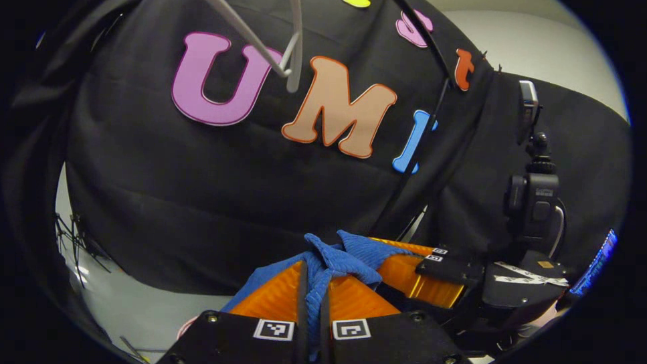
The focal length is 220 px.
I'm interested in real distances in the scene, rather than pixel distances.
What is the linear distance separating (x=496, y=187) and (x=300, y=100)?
1042 mm

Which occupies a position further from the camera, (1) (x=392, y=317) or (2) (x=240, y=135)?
(2) (x=240, y=135)

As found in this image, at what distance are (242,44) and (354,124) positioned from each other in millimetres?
458

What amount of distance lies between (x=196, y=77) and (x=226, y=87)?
0.309 feet

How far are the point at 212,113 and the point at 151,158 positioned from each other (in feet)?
0.769

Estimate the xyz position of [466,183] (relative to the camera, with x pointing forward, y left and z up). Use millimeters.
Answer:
(896, -710, -19)

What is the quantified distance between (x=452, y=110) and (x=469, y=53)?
448 millimetres

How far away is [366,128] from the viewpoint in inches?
27.86

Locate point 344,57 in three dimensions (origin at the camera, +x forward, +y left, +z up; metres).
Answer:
(0.569, -0.074, 0.446)

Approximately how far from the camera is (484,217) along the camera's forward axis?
2.726 ft

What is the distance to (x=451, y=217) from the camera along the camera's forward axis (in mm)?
902

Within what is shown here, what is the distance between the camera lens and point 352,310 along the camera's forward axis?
3.35 inches

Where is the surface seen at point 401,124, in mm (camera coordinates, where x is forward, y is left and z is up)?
(767, -306, 251)

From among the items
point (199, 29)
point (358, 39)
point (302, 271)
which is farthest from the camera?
point (358, 39)

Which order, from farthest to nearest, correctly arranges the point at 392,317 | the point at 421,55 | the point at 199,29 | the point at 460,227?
the point at 460,227
the point at 421,55
the point at 199,29
the point at 392,317

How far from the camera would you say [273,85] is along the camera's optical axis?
53.2 centimetres

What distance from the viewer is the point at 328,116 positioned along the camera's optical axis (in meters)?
0.635

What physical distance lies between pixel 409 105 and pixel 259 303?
861 millimetres

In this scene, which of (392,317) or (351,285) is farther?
(351,285)

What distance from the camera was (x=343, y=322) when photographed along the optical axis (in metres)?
0.068

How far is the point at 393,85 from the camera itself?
2.223ft

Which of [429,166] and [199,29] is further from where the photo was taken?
[429,166]

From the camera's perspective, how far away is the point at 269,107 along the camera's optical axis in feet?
1.828
